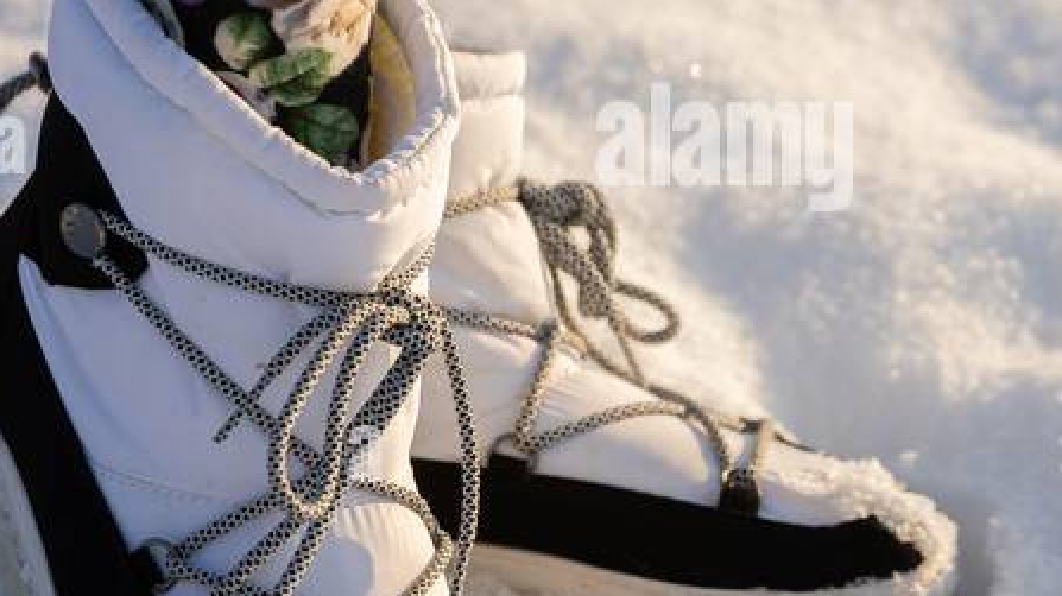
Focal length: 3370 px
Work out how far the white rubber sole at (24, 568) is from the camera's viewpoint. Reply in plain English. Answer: The range from the camera to the white rubber sole at (24, 568) is 956 millimetres.
